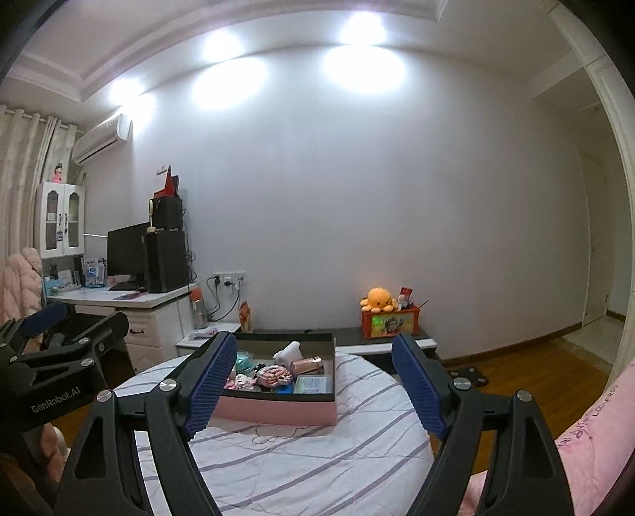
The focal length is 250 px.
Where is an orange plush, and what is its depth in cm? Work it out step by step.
Position in the image: (380, 301)
Edges: (376, 287), (379, 313)
Size in the image = √((379 - 376)² + (313 - 287)²) = 26 px
Real size ≈ 14.4 cm
Depth = focal length · real size / size in the image = 250 · 14.4 / 26 = 138.5 cm
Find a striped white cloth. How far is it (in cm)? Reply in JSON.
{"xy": [367, 464], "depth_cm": 21.9}
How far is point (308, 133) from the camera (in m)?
1.432
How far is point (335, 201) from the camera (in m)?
1.484
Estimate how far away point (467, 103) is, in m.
1.315
